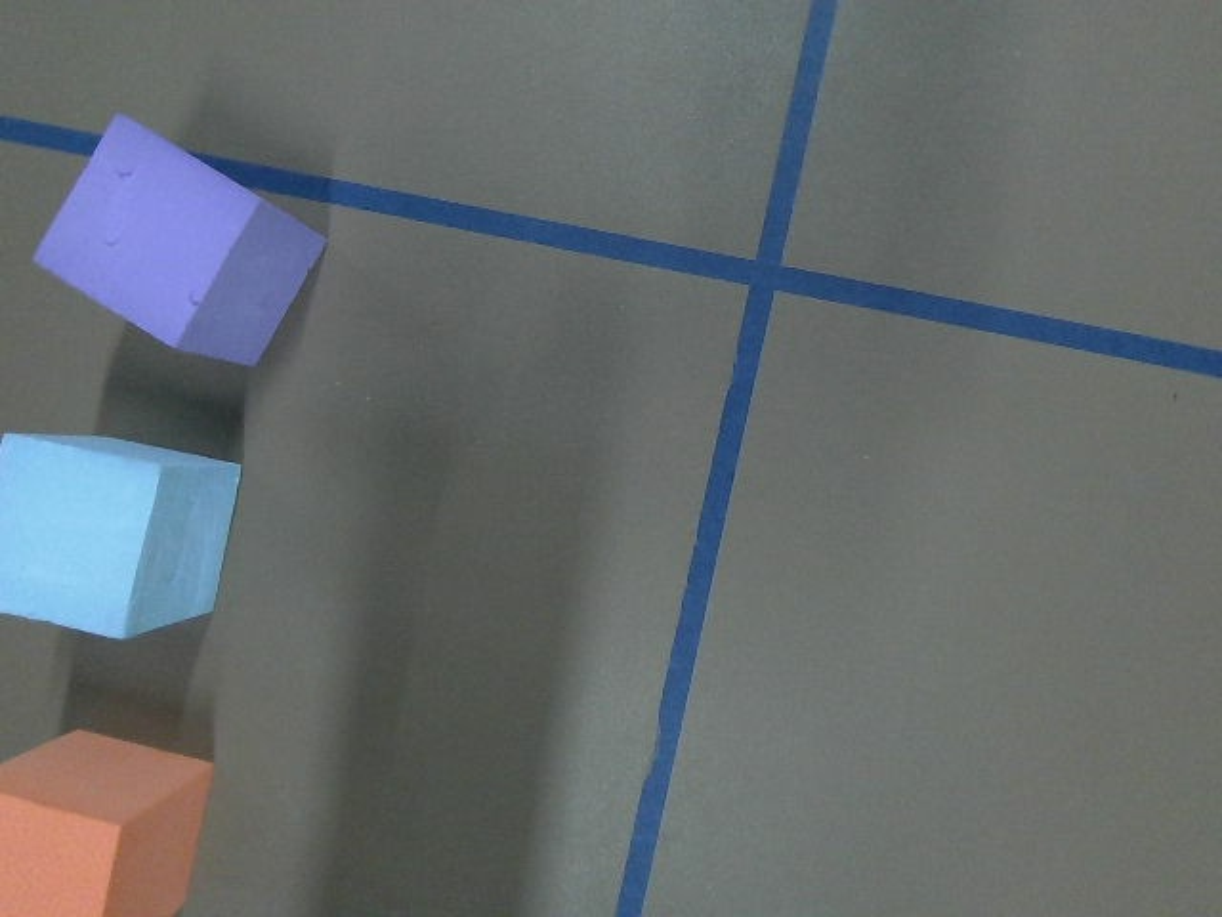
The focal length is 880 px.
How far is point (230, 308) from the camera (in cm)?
32.0
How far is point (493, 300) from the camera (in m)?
0.357
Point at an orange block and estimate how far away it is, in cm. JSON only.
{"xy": [100, 812], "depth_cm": 30.5}
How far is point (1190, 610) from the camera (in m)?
0.341
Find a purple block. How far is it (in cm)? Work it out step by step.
Location: (180, 249)
Endpoints: (134, 324), (223, 177)
Size in pixels = √((223 − 134)² + (324 − 177)²) = 172 px
Actual size ≈ 5.9 cm
Depth = focal length × actual size / size in pixels = 880 × 5.9 / 172 = 30.2 cm
